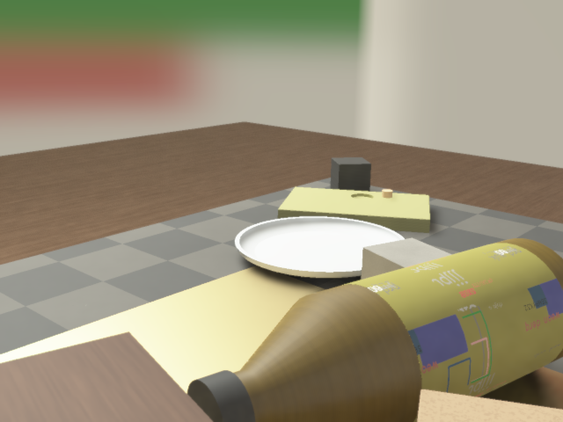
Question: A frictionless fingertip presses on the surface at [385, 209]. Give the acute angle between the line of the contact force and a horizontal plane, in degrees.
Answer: about 90°

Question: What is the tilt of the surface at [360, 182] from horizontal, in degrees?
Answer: about 90°

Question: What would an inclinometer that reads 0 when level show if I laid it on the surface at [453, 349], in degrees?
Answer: about 66°

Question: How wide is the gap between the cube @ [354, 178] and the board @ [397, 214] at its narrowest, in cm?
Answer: about 2.0 centimetres

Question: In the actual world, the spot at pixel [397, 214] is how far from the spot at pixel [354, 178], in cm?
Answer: about 12.0 centimetres

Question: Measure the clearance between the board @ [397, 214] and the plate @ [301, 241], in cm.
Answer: about 1.3 centimetres

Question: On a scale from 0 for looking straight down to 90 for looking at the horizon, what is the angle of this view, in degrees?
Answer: about 74°

